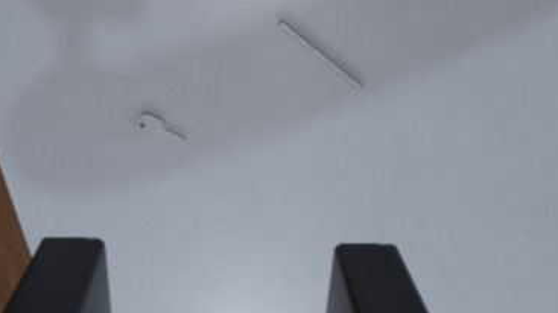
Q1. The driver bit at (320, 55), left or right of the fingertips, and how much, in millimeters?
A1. 63 mm to the right, roughly.

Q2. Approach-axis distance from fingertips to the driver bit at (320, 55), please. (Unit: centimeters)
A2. 27.8 cm forward.

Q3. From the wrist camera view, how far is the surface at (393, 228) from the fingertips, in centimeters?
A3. Approximately 35.3 cm.

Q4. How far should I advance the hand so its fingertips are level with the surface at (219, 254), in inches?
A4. Roughly 11.3 in ahead of the tips.

